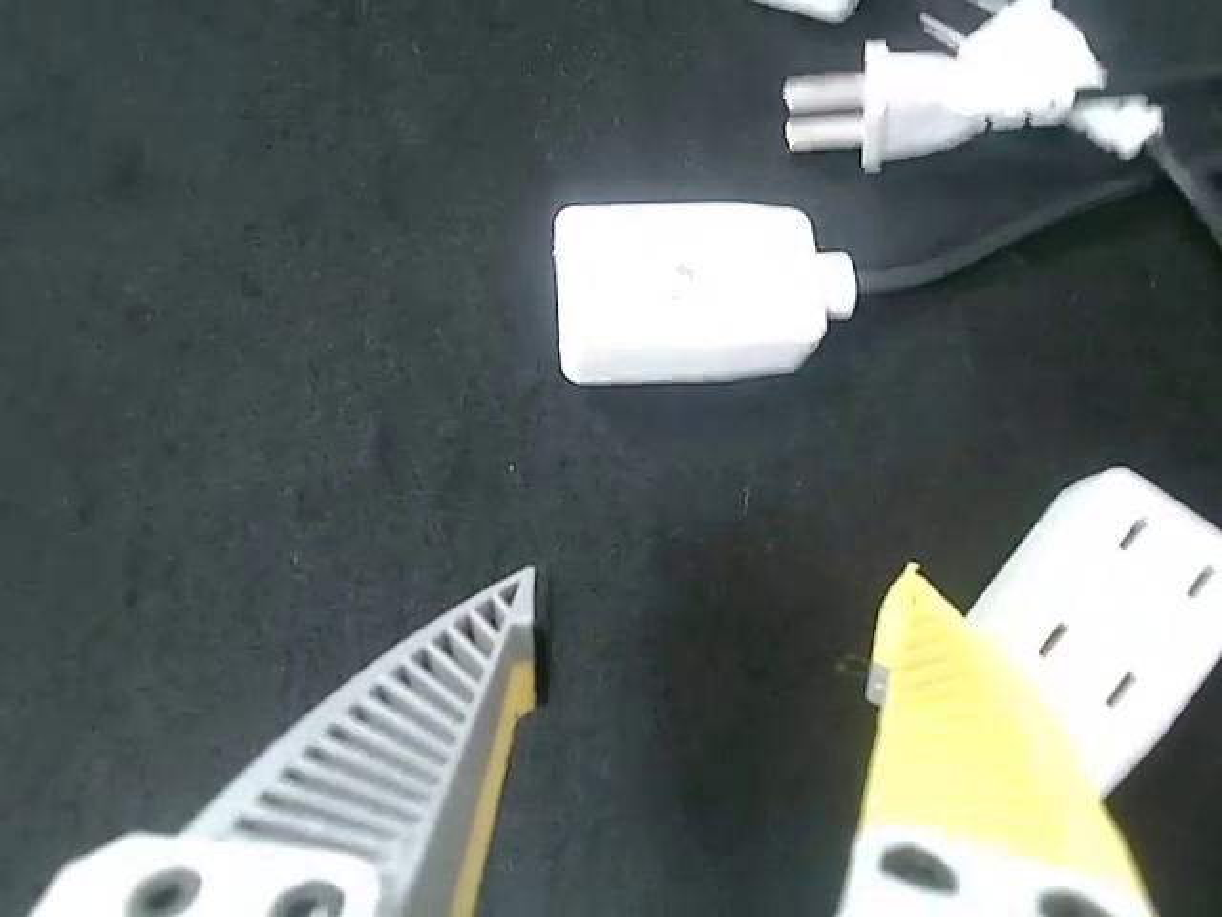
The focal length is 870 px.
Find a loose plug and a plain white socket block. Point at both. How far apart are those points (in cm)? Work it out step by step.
Loose plug: at (936, 98), depth ≈ 17.0 cm
Plain white socket block: at (686, 293), depth ≈ 15.7 cm
Offset across the image ≈ 6.4 cm
Depth offset = 17.0 − 15.7 = 1.3 cm
Total distance = √(offset across the image² + depth offset²) = √(6.4² + 1.3²) = 6.5 cm
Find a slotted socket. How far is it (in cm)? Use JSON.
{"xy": [1129, 591], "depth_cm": 13.7}
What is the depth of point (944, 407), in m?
0.167
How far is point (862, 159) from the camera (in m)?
0.179
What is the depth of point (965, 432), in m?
0.165
